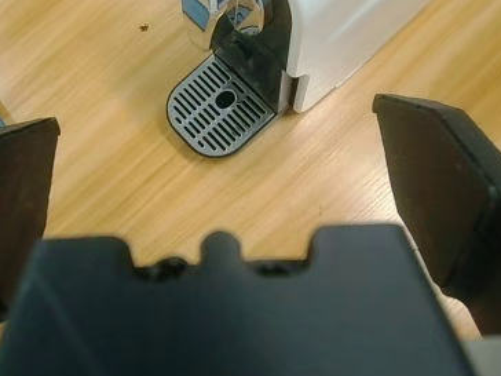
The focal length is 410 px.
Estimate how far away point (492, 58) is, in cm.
37.6
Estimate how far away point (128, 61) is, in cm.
41.4
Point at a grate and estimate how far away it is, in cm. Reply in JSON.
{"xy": [214, 108], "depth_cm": 36.6}
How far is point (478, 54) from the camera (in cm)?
37.8
